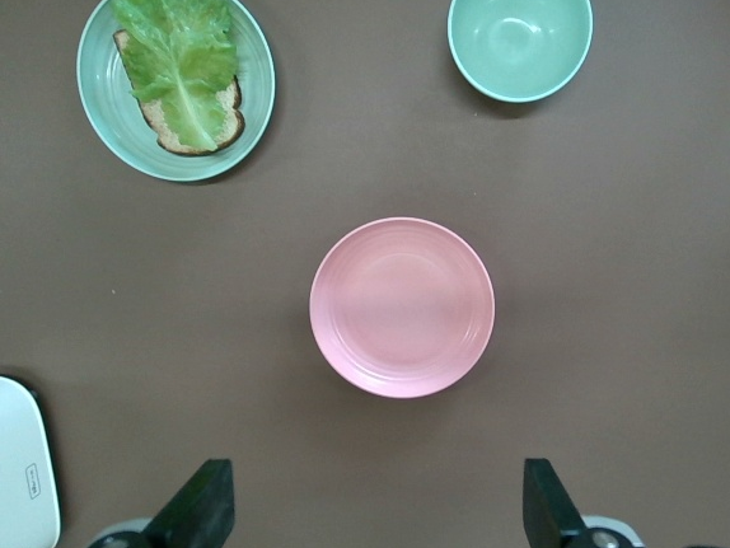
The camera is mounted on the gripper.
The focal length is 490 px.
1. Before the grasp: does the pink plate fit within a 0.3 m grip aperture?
Yes.
